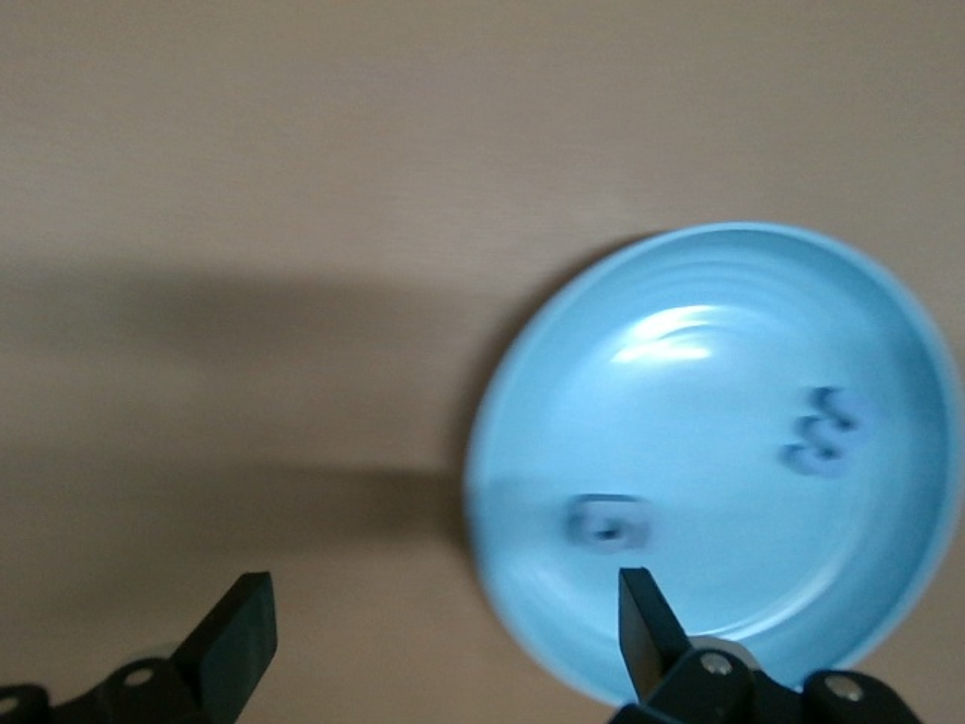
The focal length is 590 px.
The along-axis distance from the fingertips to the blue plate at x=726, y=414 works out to 7.9 cm.
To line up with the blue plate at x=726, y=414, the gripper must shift right.
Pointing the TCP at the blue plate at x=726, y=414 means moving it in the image up.
